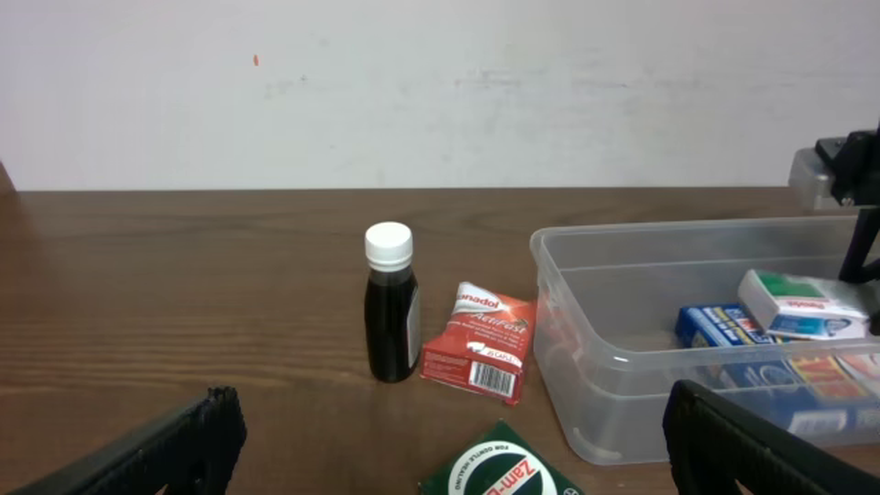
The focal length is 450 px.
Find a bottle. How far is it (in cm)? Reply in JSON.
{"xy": [392, 288], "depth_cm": 28.3}
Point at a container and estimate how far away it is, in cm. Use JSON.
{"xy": [622, 272], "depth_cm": 31.2}
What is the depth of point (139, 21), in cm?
50.0
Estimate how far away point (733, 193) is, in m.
0.61
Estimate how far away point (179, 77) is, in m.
0.53
